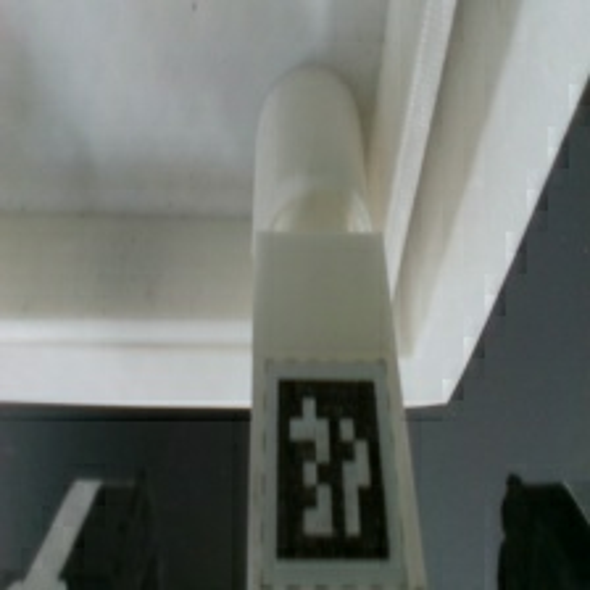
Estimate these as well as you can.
Question: camera to pixel (248, 51) distance pls
Answer: 0.122 m

Question: Find the distance between pixel (372, 104) and the camera.
Answer: 0.132 m

Question: How much is the distance from pixel (117, 254) to pixel (306, 320)?
Answer: 0.081 m

Question: How far does pixel (306, 320) lie from the point of view of this shot?
Answer: 0.096 m

